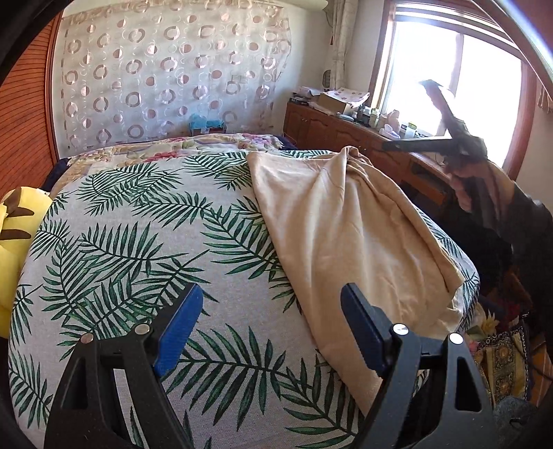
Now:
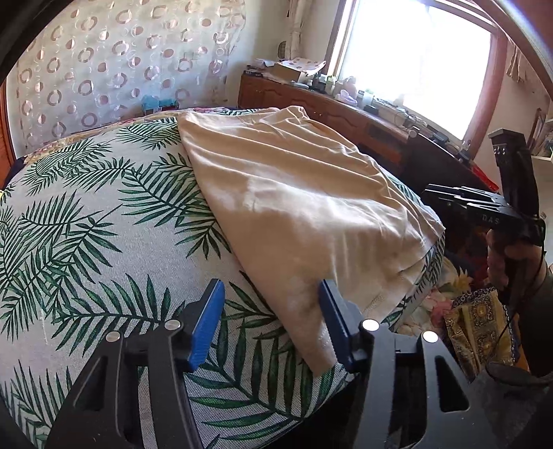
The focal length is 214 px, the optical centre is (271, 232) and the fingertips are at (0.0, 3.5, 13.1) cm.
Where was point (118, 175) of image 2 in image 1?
[197, 214]
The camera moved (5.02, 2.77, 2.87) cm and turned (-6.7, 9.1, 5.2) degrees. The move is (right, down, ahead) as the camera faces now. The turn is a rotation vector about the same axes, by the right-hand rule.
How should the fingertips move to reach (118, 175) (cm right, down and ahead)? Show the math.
Match in image 1: (197, 214)
Lens distortion: too large to triangulate
Depth ≈ 19.8 cm
Right of the camera ≈ -17.9 cm
Down from the camera ≈ -6.6 cm
Offset = (right, down, depth) - fingertips = (-17.9, -6.6, 19.8) - (0.0, 3.5, 13.1) = (-17.9, -10.1, 6.7) cm
Between the fingers? no
